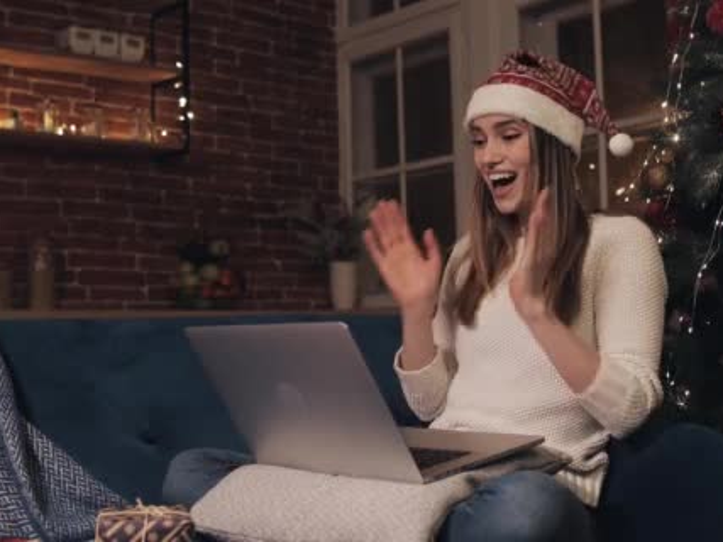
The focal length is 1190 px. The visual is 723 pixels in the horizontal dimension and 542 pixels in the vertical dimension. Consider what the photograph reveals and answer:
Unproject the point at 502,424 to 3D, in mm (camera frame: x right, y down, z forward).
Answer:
(229, 250, 1947)

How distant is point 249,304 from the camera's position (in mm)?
5070

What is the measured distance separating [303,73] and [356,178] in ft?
1.75

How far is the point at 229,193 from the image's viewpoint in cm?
511

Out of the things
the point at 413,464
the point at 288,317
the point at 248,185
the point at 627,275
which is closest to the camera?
the point at 413,464

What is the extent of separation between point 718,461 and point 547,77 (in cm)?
78

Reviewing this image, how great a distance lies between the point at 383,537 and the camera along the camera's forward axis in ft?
4.95

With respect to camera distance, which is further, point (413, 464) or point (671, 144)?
point (671, 144)

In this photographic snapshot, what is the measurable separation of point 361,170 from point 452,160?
0.66 m

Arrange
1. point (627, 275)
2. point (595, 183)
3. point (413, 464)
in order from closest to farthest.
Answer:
point (413, 464) → point (627, 275) → point (595, 183)

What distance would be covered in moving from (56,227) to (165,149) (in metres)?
0.54

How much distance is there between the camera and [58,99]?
4.66m

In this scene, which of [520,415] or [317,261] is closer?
[520,415]

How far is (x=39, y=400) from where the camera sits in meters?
2.27

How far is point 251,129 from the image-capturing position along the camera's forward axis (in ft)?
17.0

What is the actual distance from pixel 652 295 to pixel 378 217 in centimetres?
45

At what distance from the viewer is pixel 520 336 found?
199cm

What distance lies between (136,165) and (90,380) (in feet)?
8.66

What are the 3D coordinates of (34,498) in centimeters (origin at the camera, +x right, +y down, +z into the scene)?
(-58, 41, 209)

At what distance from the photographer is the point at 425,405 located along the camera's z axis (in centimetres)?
210

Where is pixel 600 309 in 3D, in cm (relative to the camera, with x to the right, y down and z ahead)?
(39, 6, 195)

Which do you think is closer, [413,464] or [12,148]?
[413,464]

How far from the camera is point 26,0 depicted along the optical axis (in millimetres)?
4601
